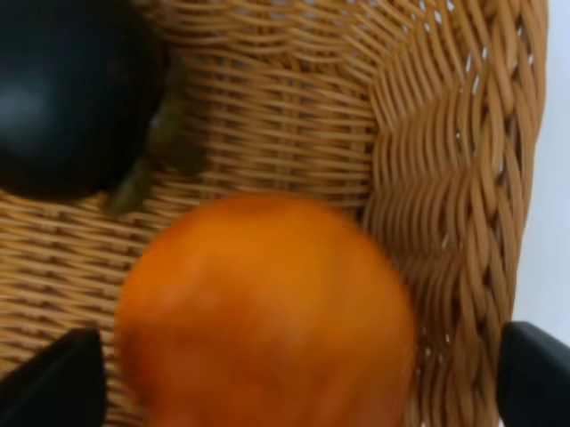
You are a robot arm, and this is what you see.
Question: Pick the nearer of pixel (40, 296) and pixel (85, 32).
A: pixel (40, 296)
B: pixel (85, 32)
Answer: B

Question: Tell me how far into the scene pixel (34, 139) sits, measured from the camera.
A: 69 mm
B: 135 mm
C: 36 mm
D: 18 mm
Answer: B

Question: Using depth, how far is pixel (224, 41) from pixel (34, 139)?
A: 50 mm
B: 90 mm
Answer: B

